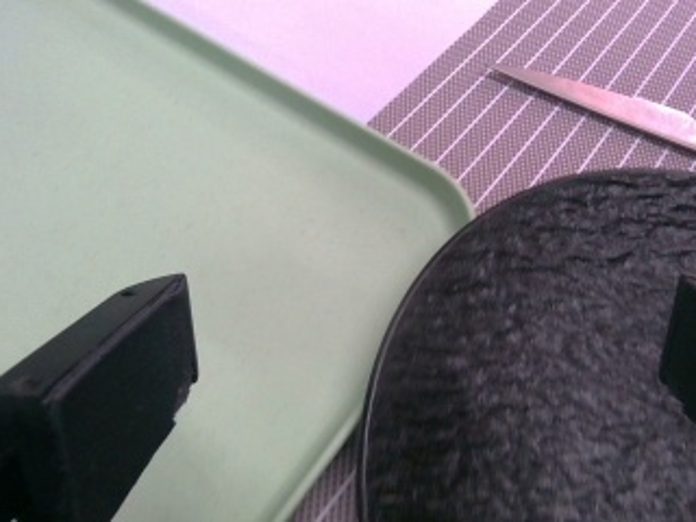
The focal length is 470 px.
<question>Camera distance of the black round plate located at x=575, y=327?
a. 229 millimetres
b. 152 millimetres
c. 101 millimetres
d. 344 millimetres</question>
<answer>b</answer>
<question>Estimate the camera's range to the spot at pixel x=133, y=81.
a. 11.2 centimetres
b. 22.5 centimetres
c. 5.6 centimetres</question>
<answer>b</answer>
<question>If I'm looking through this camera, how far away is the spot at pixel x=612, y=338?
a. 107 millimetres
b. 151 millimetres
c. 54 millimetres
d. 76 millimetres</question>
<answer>b</answer>
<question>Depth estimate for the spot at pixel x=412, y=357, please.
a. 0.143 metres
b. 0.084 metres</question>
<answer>a</answer>
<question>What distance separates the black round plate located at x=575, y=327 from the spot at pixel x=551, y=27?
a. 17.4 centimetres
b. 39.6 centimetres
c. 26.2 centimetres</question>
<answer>a</answer>
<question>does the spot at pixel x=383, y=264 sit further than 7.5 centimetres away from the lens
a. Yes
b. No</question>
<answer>a</answer>
